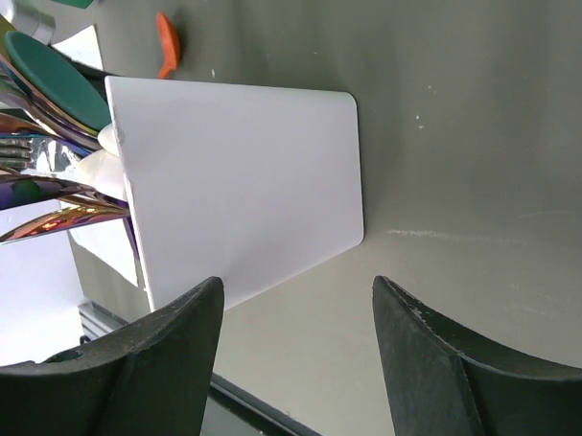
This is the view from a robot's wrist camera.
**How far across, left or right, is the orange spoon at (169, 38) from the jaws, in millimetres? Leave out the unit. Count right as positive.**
-108

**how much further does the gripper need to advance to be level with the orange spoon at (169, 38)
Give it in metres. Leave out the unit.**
0.239

